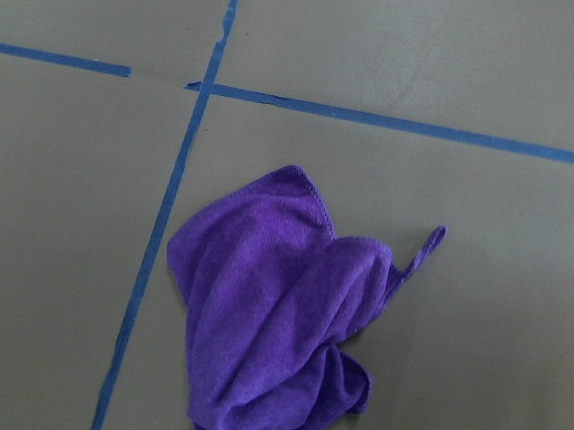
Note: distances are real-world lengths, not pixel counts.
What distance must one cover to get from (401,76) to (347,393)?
0.25 metres

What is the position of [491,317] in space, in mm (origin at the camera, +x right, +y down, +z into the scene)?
(145, 75, 297)

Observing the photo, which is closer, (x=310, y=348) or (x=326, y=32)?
(x=310, y=348)

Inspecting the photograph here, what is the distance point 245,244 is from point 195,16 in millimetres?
221

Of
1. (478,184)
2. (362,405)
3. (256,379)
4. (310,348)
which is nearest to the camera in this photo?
(256,379)

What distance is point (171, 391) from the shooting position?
0.30 meters

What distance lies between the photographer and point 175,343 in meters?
0.31

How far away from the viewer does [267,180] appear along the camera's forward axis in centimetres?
32.6

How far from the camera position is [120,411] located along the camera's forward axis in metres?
0.30

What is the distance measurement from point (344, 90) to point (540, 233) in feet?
0.61

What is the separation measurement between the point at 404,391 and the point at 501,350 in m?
0.07

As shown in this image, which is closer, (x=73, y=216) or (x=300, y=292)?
(x=300, y=292)

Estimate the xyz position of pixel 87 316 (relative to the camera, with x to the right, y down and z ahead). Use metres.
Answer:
(-0.156, 0.080, 0.322)

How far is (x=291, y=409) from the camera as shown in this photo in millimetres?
258

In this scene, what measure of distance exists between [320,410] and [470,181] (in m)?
0.20

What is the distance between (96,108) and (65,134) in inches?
1.37

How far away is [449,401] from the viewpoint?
287mm

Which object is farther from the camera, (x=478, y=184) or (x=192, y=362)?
(x=478, y=184)

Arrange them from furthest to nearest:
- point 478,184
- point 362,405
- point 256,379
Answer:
point 478,184
point 362,405
point 256,379

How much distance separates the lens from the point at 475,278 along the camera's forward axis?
0.995ft

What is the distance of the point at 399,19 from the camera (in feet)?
1.16

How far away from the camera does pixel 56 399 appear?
0.31m

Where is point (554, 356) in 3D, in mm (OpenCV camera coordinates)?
(186, 99, 288)
